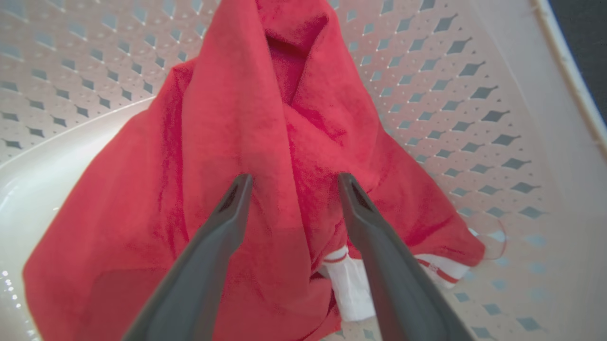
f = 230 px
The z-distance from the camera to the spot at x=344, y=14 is 0.122 m.
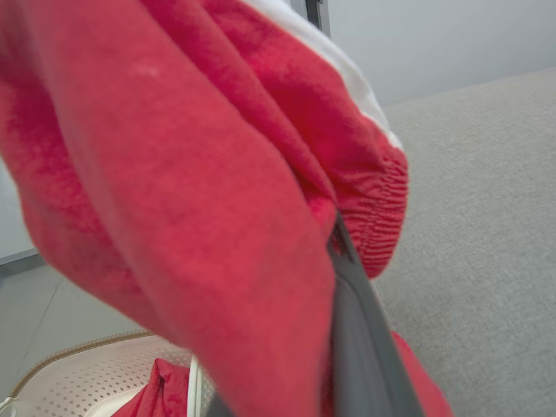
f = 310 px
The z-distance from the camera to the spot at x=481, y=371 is 0.184 m.
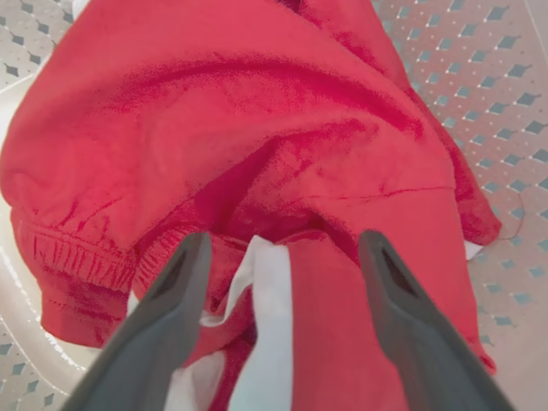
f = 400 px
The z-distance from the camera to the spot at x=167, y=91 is 0.160 m.
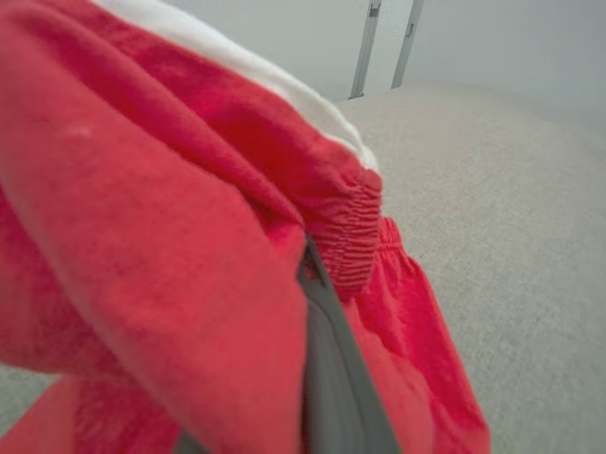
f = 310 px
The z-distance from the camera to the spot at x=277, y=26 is 0.694 m.
